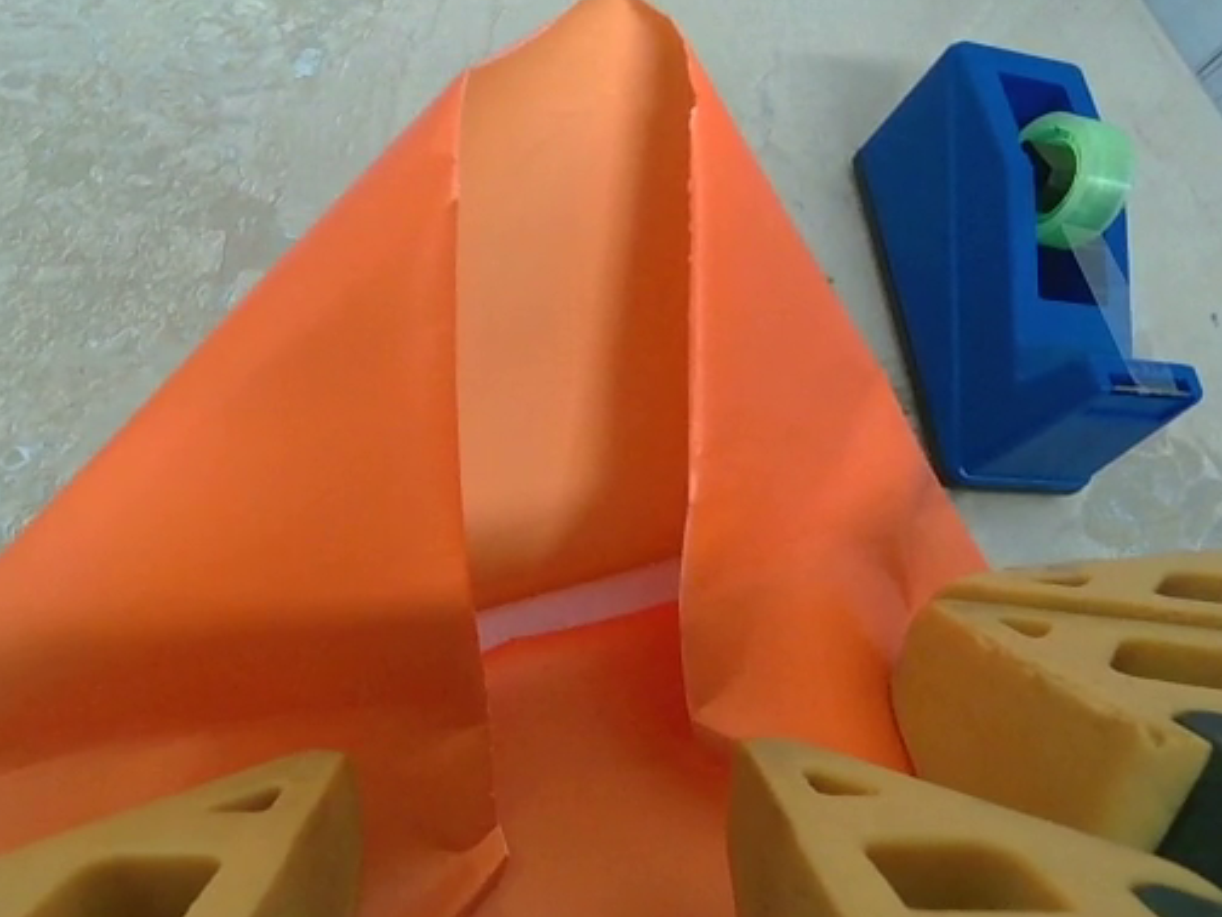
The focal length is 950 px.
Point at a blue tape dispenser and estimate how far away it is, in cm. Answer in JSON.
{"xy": [1024, 302], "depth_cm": 30.8}
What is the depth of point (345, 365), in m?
0.09
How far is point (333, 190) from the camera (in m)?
0.31
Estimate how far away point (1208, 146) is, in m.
0.48
